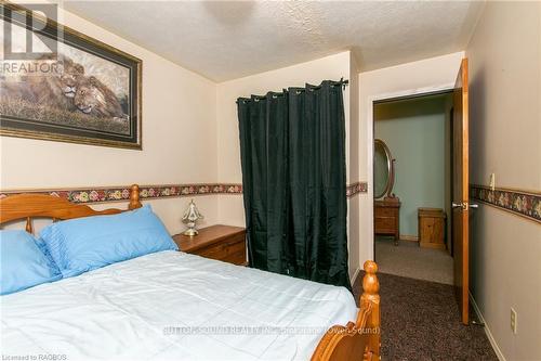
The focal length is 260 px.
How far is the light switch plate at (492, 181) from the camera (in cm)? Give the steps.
Endpoints: (492, 173), (492, 190)
Physical size ≈ 11.6 cm
Apparent size = 190 - 173 = 17 px
Distance from the camera = focal length * physical size / apparent size = 260 * 11.6 / 17 = 177.4 cm
